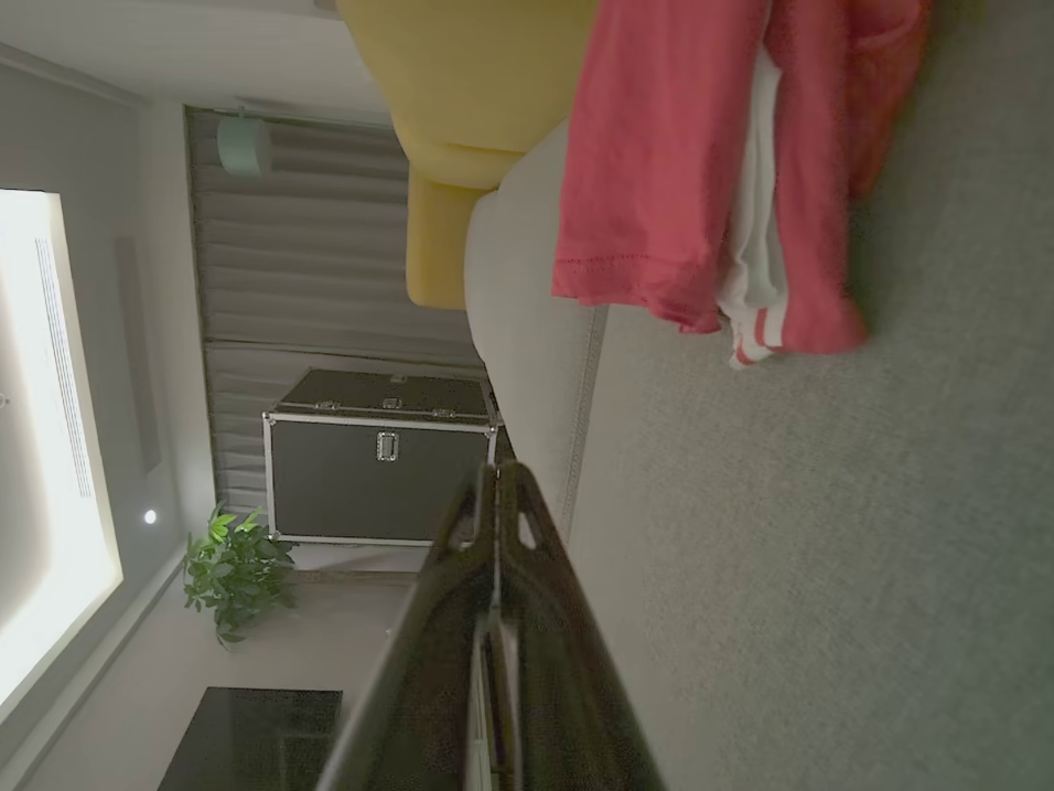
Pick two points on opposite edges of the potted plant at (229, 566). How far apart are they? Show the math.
True size ≈ 60.3 cm
Opposite edges: (203, 537), (269, 610)
Size in pixels = sqrt((269 - 203)^2 + (610 - 537)^2) = 98 px
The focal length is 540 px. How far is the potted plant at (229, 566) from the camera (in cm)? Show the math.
Distance from the camera = focal length * true size / size in pixels = 540 * 60.3 / 98 = 332.3 cm
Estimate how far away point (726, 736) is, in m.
0.194
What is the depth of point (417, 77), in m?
0.780
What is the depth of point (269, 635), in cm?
320.9
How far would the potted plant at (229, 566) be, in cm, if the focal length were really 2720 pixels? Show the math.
Distance from the camera = focal length * true size / size in pixels = 2720 * 60.3 / 98 = 1673.6 cm
